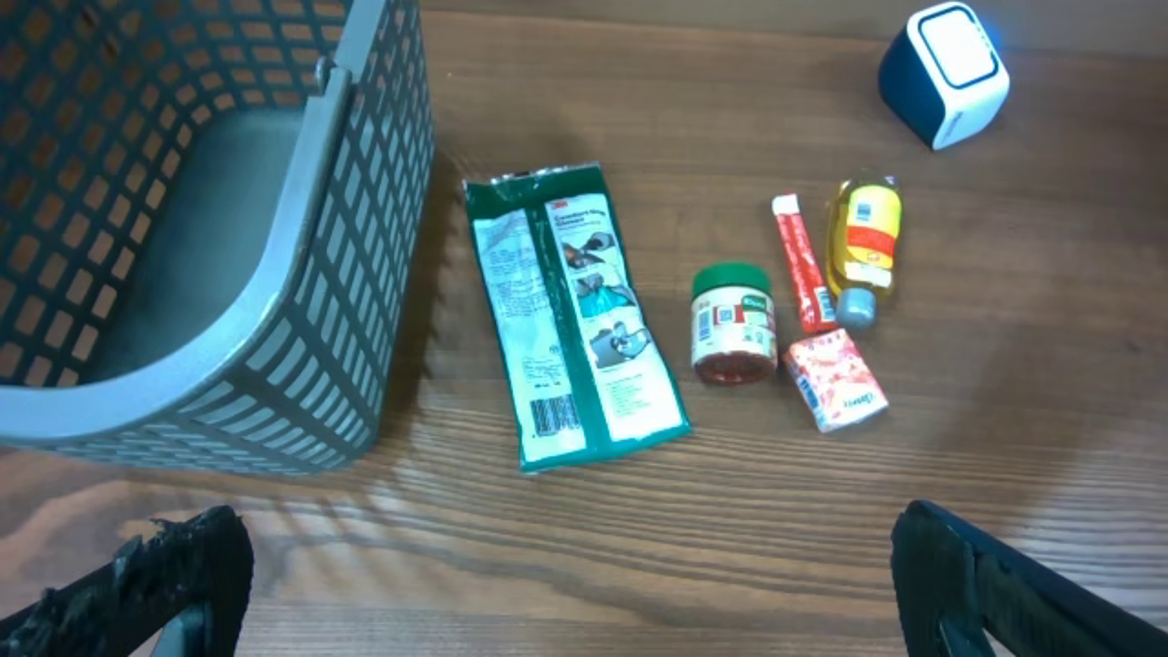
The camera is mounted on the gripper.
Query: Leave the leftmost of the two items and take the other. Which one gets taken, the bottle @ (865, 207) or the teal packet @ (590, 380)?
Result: The bottle
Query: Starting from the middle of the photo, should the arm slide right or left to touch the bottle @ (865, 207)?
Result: Right
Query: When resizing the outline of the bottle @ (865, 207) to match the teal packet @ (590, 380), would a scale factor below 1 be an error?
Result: Yes
